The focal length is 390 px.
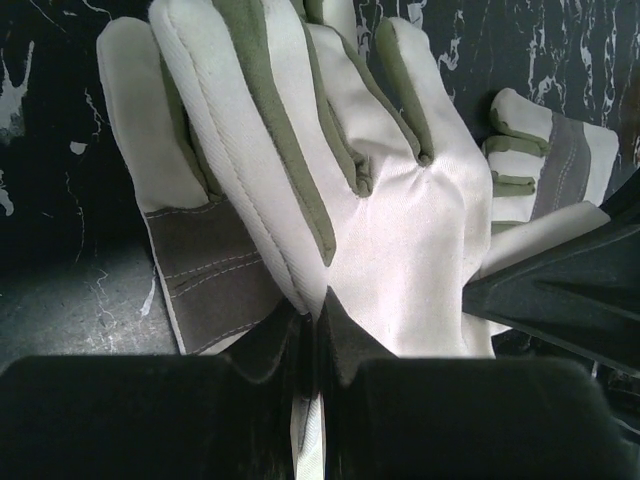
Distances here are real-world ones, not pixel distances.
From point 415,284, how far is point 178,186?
0.366 feet

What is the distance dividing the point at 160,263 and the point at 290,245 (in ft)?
0.303

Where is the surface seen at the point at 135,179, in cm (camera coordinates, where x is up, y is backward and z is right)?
(2.7, -16.4, -7.4)

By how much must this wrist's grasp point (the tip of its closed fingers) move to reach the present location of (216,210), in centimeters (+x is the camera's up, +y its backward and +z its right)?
(3.4, -3.5, -4.4)

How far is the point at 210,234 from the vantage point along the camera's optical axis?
0.185 m

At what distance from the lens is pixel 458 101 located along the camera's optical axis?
28.4 centimetres

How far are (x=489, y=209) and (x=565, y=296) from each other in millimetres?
53

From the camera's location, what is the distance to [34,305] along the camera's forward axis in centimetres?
15.9

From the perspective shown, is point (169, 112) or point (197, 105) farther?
point (169, 112)

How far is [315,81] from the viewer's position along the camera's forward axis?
5.14 inches

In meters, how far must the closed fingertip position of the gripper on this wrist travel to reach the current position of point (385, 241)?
0.037

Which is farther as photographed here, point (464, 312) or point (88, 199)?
point (464, 312)

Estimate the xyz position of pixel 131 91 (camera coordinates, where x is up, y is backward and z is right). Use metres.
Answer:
(0.061, -0.155, -0.072)

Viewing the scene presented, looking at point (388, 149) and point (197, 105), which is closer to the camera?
point (197, 105)

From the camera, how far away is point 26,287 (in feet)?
0.511

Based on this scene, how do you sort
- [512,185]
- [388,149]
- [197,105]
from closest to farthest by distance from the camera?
1. [197,105]
2. [388,149]
3. [512,185]

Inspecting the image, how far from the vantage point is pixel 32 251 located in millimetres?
155

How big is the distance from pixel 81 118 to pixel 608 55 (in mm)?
496

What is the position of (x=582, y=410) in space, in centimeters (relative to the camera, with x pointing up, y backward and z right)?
(-1.4, -3.1, 2.2)

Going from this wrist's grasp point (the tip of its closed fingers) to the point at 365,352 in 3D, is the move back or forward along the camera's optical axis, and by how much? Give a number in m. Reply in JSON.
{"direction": "back", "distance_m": 0.067}

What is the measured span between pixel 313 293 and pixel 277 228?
0.023 m

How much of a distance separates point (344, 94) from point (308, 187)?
54 mm

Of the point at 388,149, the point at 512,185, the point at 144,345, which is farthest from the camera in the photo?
the point at 512,185

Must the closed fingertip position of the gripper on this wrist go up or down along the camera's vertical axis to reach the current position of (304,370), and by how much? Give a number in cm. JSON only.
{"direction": "down", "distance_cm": 1.9}

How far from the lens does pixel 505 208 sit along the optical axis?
0.323 metres

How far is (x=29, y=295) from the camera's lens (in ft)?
0.515

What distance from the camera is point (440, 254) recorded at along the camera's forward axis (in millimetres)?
170
